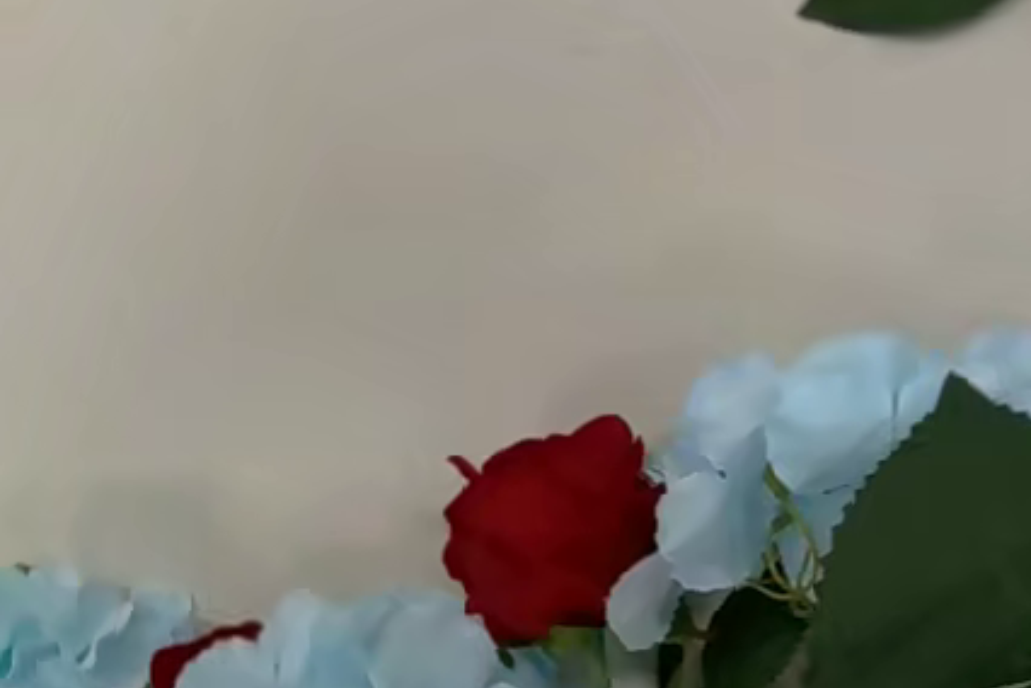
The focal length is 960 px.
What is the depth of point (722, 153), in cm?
32.7
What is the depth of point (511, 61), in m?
0.364
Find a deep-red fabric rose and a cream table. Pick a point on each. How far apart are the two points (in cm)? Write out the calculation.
Deep-red fabric rose: pixel (553, 524), depth ≈ 27.6 cm
Cream table: pixel (436, 165), depth ≈ 37.5 cm
Gap in the image plane ≈ 14.3 cm
Depth gap = 37.5 - 27.6 = 9.9 cm
Straight-line distance = √(gap in the image plane² + depth gap²) = √(14.3² + 9.9²) = 17.4 cm
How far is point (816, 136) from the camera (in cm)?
31.4
